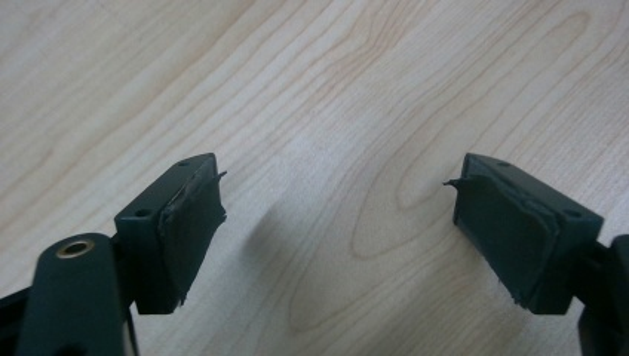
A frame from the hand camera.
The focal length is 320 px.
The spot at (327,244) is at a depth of 10.8 centimetres.
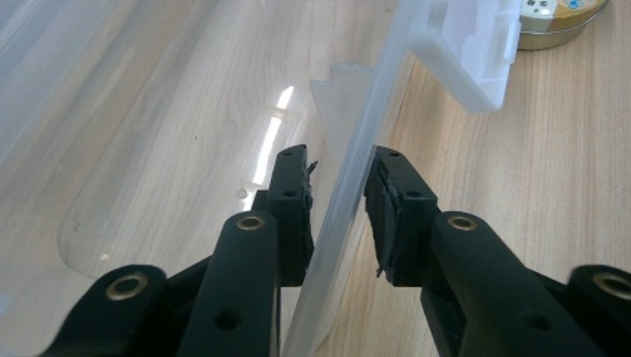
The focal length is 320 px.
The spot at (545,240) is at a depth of 15.2 centimetres.
